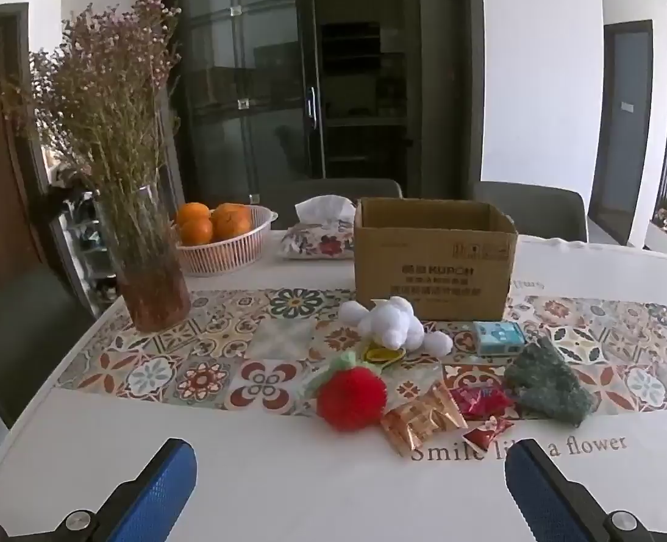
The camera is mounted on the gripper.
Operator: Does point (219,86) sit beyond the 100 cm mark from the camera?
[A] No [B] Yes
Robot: [B]
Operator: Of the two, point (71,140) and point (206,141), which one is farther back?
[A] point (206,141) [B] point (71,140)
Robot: [A]
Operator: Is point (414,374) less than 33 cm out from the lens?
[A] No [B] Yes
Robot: [A]
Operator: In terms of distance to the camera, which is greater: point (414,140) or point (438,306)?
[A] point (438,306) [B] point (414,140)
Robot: [B]
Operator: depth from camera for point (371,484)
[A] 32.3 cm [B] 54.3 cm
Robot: [A]
